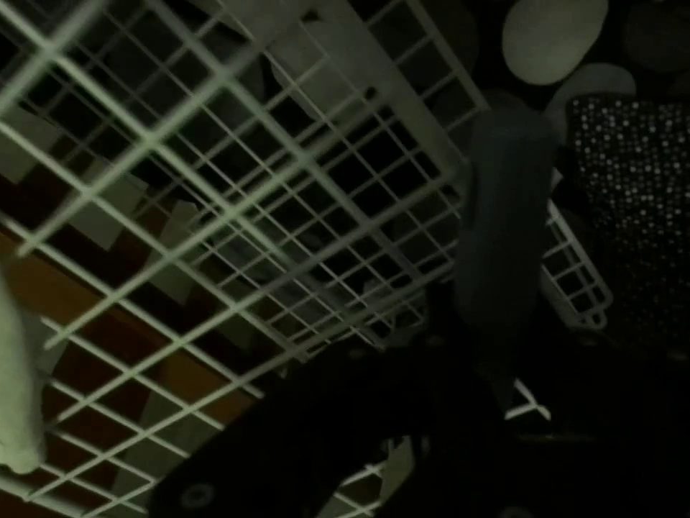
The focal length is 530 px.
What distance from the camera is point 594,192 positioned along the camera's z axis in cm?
45.9

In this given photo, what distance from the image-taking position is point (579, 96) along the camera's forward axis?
1.450ft

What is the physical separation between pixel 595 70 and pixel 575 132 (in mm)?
53

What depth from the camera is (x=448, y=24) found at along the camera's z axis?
417mm

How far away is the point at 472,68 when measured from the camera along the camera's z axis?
17.22 inches

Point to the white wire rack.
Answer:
(228, 212)

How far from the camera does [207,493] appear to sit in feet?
0.28

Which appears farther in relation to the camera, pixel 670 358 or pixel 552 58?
pixel 552 58

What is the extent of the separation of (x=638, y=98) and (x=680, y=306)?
0.20 meters

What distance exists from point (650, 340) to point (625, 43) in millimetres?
293

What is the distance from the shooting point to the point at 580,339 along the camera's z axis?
5.01 inches

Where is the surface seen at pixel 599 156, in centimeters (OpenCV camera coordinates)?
(21.9, -8.8, 43.9)

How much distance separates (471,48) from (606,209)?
0.610 ft

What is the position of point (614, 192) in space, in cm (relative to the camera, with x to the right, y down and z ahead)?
(23.4, -5.8, 44.4)

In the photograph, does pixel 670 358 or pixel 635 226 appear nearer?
pixel 670 358

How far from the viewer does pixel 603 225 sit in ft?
1.55

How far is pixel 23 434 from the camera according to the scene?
22.6 cm
